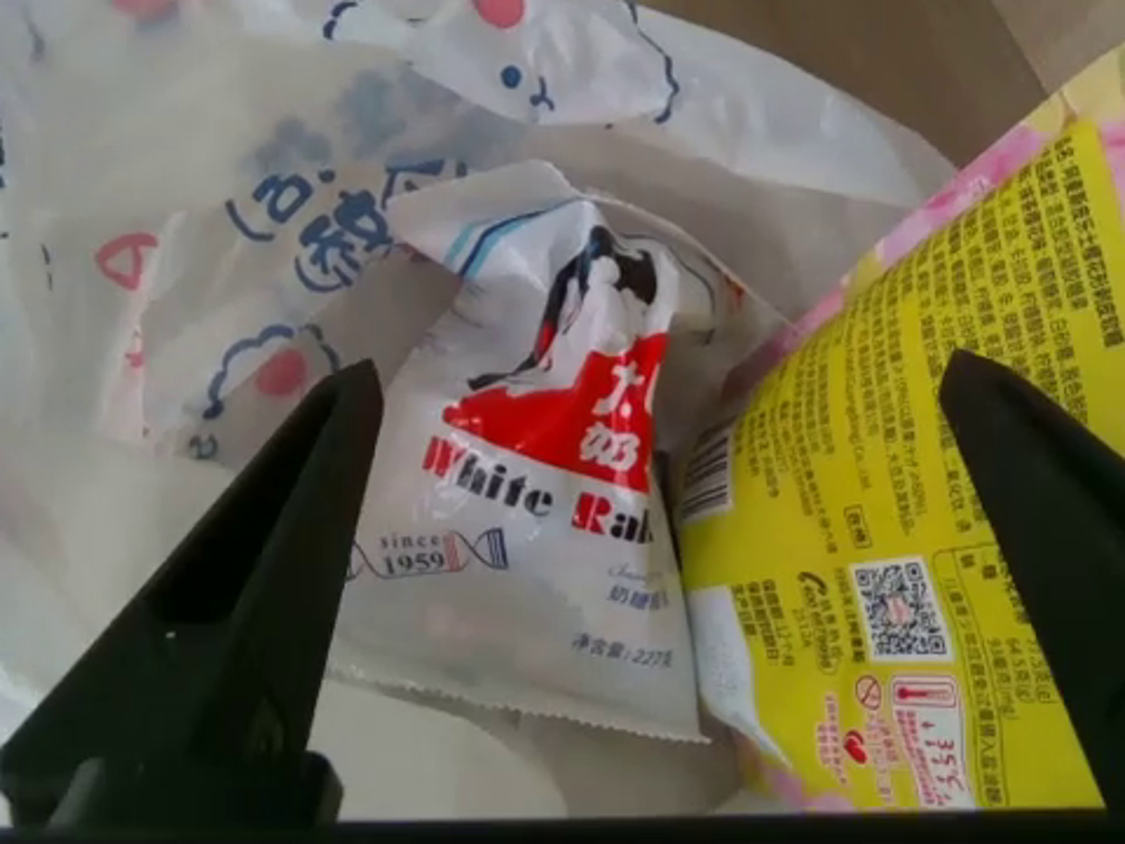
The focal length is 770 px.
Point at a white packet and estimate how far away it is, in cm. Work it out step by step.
Pixel: (514, 599)
Endpoints: (508, 706), (585, 198)
Apparent span = √((585 - 508)² + (706 - 198)²) = 514 px
Real span ≈ 14.6 cm
Distance from the camera = focal length × real span / apparent span = 770 × 14.6 / 514 = 21.9 cm
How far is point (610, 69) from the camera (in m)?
0.206
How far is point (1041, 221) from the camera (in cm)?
15.8
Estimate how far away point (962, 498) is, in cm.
16.2
